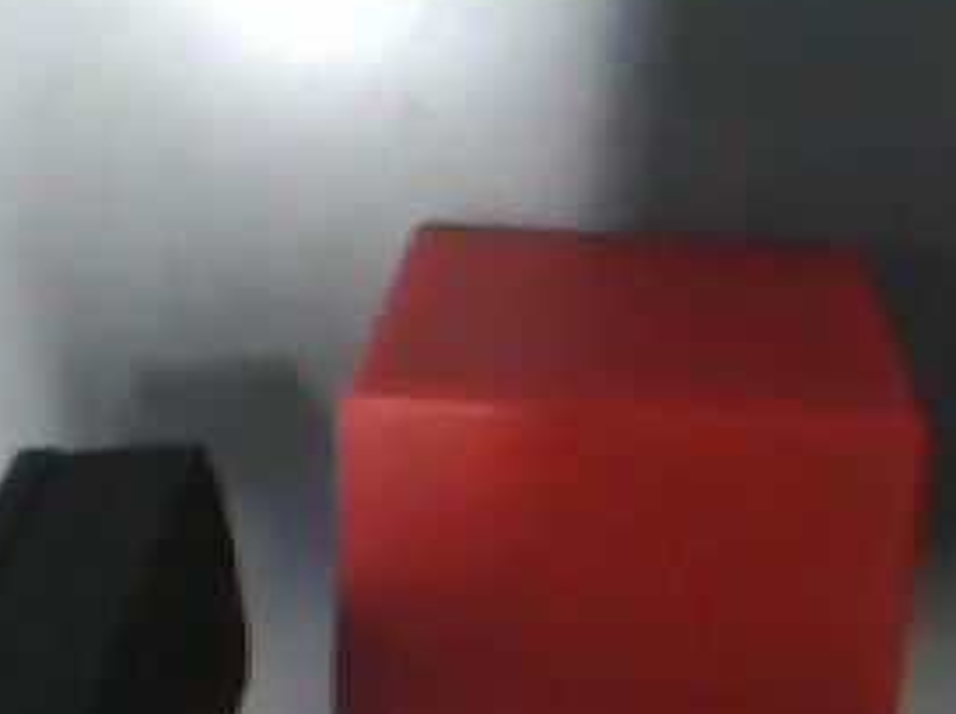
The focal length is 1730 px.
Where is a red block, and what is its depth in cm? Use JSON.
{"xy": [628, 456], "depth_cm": 10.5}
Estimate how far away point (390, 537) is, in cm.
10.6
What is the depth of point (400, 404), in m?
0.10
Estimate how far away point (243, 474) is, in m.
0.14
